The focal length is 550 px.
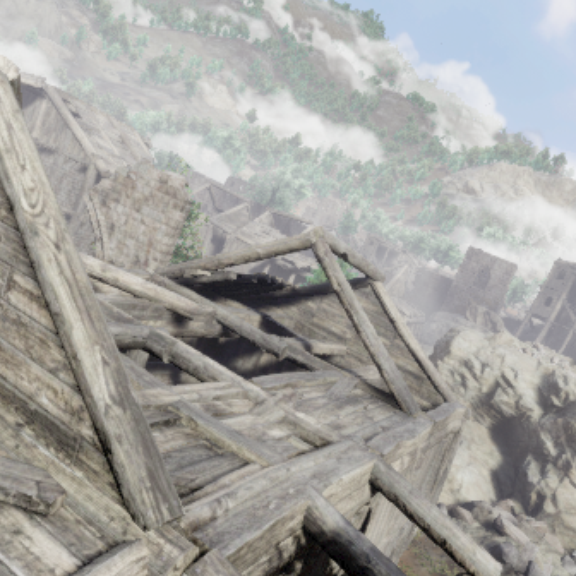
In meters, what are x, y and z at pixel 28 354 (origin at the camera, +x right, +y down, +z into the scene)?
(-2.51, 0.67, 5.60)

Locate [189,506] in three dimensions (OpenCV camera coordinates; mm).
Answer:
(-926, 2125, 5286)

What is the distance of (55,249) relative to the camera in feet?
18.4

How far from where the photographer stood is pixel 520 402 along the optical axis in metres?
24.2

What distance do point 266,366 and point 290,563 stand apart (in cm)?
1385

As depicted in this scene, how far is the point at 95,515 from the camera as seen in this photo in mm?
4838

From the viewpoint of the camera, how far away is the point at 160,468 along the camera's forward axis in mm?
4945

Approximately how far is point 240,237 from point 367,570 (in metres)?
42.4

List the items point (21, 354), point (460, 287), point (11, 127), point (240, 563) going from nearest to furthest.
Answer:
point (240, 563)
point (21, 354)
point (11, 127)
point (460, 287)

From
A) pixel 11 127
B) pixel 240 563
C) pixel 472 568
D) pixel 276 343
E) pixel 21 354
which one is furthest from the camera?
pixel 276 343

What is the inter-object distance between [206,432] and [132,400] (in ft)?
8.02

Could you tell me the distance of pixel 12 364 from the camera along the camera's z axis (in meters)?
5.69

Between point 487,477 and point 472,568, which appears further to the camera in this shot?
point 487,477

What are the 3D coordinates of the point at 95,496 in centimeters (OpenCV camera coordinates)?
(-168, 187, 495)

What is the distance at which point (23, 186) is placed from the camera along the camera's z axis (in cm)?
583

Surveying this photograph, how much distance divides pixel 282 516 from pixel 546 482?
18598 mm

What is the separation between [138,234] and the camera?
733 inches

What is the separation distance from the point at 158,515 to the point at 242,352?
16.1 m

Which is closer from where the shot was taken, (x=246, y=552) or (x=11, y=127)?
(x=246, y=552)

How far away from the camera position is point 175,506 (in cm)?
483

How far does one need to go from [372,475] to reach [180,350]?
13.8 feet

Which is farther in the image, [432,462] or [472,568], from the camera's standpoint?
[432,462]

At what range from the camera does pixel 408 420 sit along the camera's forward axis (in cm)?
1233
